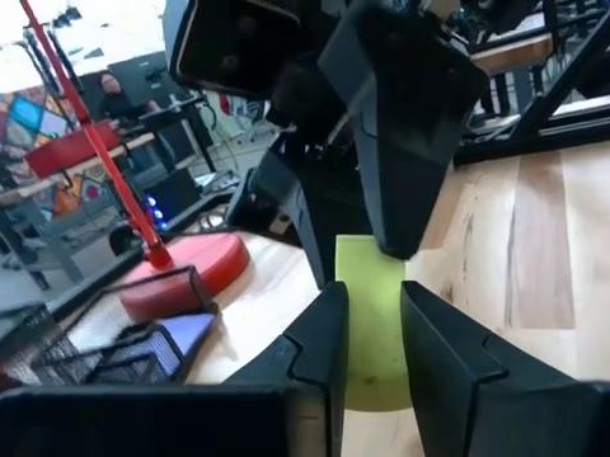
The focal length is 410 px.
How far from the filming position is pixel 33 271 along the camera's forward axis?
3.693 m

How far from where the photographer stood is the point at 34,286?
144.19 inches

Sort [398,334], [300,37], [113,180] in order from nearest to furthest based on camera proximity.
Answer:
[398,334] → [300,37] → [113,180]

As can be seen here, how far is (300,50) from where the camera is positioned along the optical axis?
175 millimetres

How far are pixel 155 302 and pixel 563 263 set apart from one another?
36.5 centimetres

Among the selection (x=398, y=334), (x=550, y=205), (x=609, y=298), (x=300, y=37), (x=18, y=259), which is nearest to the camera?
(x=398, y=334)

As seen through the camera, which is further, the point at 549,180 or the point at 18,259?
the point at 18,259

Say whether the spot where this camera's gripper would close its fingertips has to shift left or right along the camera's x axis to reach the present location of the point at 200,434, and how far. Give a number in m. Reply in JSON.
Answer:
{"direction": "left", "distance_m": 0.029}

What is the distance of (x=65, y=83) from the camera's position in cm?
52.4

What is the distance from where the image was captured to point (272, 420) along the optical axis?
0.118 ft

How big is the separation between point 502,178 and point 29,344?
44.8cm

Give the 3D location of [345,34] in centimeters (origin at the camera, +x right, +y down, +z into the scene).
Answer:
(1.4, -6.5, 13.7)

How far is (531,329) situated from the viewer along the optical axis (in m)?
0.237

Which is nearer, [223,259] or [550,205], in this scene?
[550,205]

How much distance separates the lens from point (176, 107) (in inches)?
163.59

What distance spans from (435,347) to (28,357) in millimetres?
291

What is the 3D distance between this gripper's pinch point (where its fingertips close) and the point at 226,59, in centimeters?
12.0

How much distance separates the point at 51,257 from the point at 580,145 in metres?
3.942

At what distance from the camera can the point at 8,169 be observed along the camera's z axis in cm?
346.5

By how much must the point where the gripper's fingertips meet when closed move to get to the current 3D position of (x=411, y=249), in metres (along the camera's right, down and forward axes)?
(0.010, -0.014, 0.005)

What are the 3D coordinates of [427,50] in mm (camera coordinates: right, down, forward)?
(43, -62, 140)

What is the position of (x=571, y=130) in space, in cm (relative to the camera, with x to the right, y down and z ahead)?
(30.1, -11.2, 43.9)

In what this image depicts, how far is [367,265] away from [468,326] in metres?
0.036

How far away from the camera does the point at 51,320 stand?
0.982 ft

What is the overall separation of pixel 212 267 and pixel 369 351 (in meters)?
0.365

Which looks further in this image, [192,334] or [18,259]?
[18,259]

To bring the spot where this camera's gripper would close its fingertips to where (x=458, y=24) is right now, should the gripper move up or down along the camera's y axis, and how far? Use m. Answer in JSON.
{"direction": "up", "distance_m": 0.095}
